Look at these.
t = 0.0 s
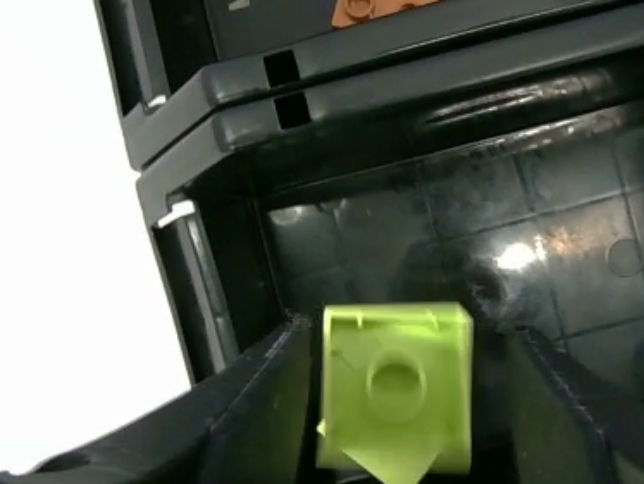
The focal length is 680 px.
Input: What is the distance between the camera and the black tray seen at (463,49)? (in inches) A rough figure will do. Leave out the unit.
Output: 6
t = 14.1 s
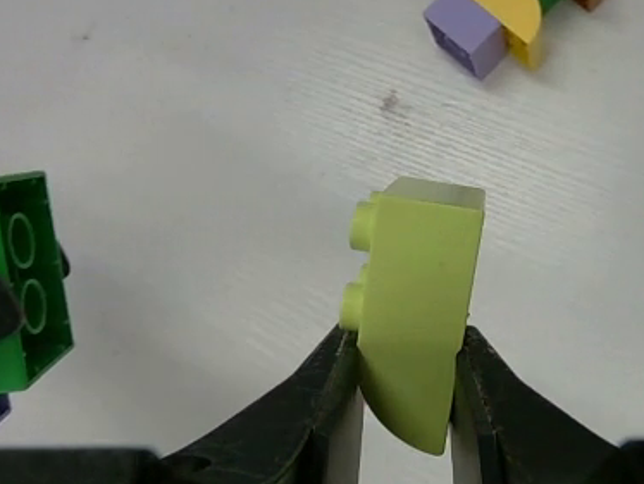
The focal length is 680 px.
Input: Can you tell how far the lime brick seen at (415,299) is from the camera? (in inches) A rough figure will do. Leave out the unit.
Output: 5
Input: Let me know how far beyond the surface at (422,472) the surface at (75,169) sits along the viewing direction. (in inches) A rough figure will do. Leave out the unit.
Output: 4
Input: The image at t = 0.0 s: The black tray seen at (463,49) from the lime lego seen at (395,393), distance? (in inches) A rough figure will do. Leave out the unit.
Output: 4
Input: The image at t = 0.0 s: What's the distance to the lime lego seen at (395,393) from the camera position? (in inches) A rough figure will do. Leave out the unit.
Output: 7
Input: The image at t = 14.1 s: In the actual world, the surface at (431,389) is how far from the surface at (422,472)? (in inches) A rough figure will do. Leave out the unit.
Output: 7
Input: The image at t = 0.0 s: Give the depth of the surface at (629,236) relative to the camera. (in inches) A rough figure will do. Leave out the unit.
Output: 8
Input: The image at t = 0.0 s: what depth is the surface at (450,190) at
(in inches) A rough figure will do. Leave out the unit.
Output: 8
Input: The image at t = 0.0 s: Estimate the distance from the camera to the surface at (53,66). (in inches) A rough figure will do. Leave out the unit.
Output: 9
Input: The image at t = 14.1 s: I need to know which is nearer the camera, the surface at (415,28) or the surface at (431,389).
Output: surface at (431,389)
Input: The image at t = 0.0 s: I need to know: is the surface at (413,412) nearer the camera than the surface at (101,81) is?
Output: yep
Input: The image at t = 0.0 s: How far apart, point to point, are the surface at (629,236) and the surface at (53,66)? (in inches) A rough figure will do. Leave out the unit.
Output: 8
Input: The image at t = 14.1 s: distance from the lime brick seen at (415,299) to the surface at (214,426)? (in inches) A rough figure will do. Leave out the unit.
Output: 9
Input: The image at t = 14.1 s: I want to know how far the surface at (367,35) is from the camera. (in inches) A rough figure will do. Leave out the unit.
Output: 14
